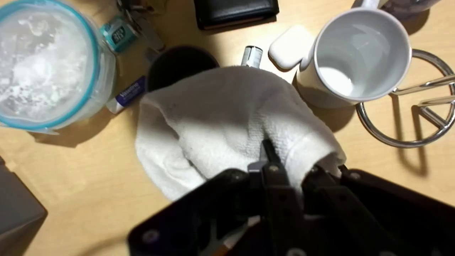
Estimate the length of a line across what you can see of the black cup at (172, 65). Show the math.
Real size ≈ 7.4 cm
Endpoints: (147, 75), (208, 52)
Apparent size = √((208 − 147)² + (75 − 52)²) = 65 px
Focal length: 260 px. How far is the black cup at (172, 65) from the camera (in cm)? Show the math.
Distance from the camera = focal length × real size / apparent size = 260 × 7.4 / 65 = 29.6 cm
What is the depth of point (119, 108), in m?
0.376
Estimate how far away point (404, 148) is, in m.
0.361
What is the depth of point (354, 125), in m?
0.368
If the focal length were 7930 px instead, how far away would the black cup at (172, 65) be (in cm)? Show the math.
Distance from the camera = focal length × real size / apparent size = 7930 × 7.4 / 65 = 902.8 cm
